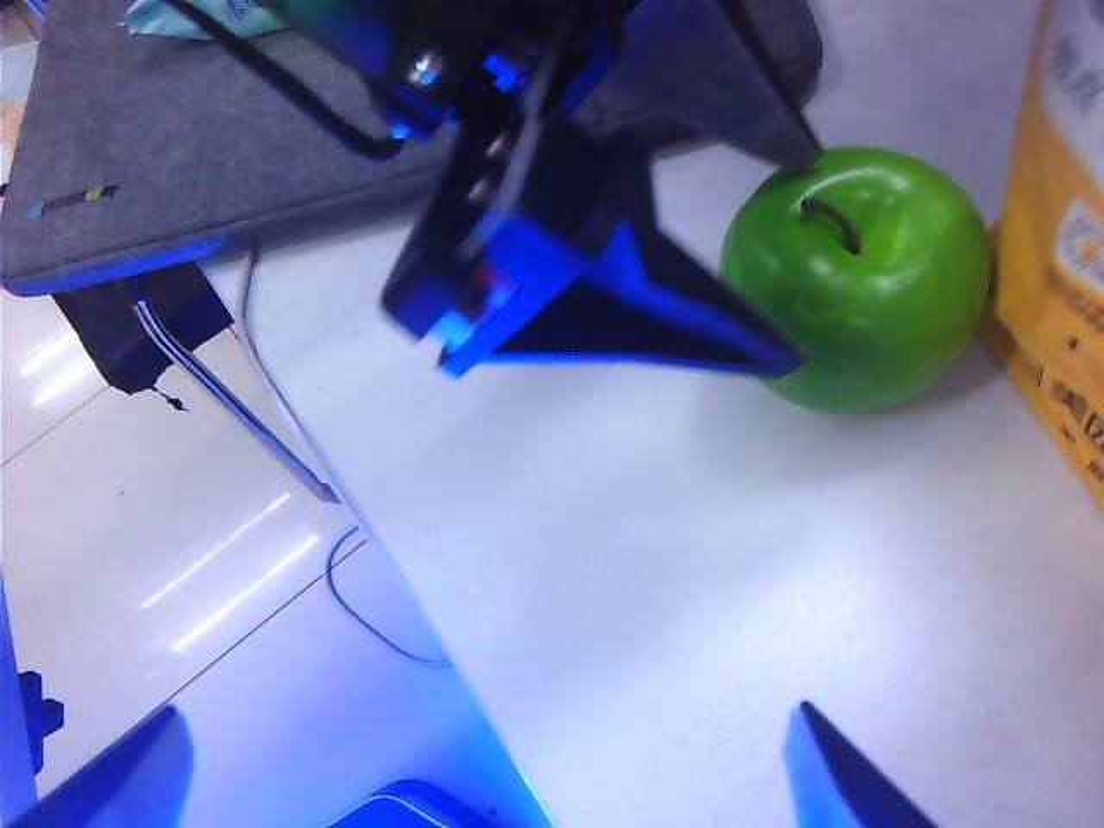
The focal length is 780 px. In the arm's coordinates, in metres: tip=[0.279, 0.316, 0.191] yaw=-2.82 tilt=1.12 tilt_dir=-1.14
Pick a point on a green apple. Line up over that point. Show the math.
Green apple: at (859, 250)
Where the gripper would land: below the picture
Gap right in the picture ≈ 0.074 m
Gap up in the picture ≈ 0.142 m
Picture right, in the arm's axes = (cos(yaw), sin(yaw)) = (cos(-2.82), sin(-2.82)) = (-0.949, -0.316)
Picture up, in the arm's axes = (-sin(yaw), cos(yaw)) = (0.316, -0.949)
Move = gap right * picture right + gap up * picture up = 0.074 * (-0.949, -0.316) + 0.142 * (0.316, -0.949) = (-0.025, -0.158) m
Target = tip + move = (0.279, 0.316) + (-0.025, -0.158) = (0.254, 0.158) m
Distance to move = sqrt((-0.025)^2 + (-0.158)^2) = 0.160 m
Lined up already (within 0.02 m)? 0.160 >= 0.02, so no
